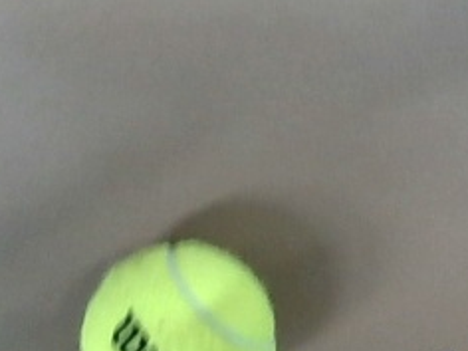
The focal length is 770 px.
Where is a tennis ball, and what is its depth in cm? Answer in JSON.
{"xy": [179, 318], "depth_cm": 25.3}
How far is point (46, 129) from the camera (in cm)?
29.5
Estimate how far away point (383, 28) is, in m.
0.282
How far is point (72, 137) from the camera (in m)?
0.295
